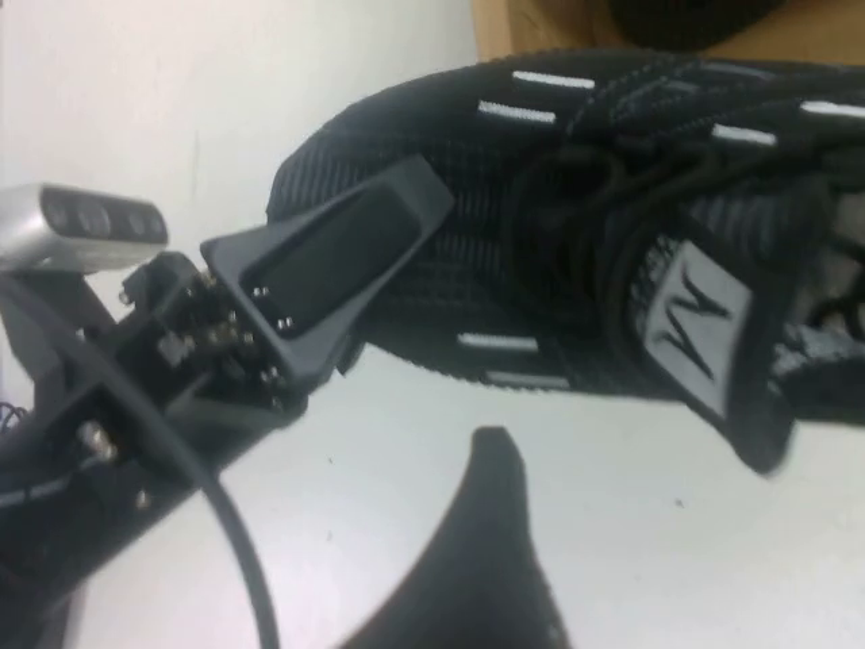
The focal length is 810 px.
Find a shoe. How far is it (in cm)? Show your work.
Position in the image: (589, 212)
Edge pixels: (560, 388), (585, 52)
Size in the image = sqrt((585 - 560)^2 + (388 - 52)^2) = 337 px
Physical size: about 9.1 cm
Depth = focal length * physical size / size in the image = 810 * 9.1 / 337 = 21.9 cm
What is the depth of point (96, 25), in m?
0.782
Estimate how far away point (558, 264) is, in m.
0.220
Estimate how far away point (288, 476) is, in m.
0.593
